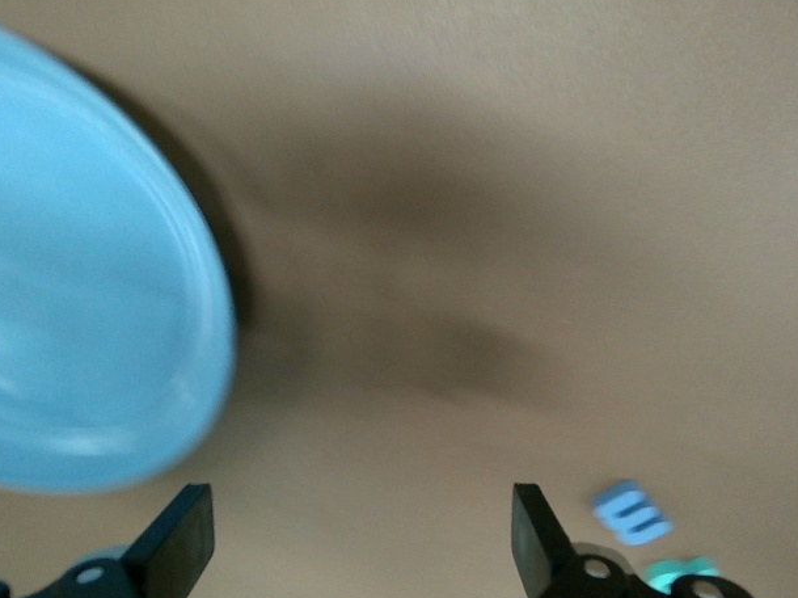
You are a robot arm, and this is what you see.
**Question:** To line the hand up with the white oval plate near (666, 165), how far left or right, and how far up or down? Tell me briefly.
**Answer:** I don't see a white oval plate.

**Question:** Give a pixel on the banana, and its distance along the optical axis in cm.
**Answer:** The camera can't see the banana from here.

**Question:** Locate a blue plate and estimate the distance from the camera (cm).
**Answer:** (79, 323), 21.8 centimeters

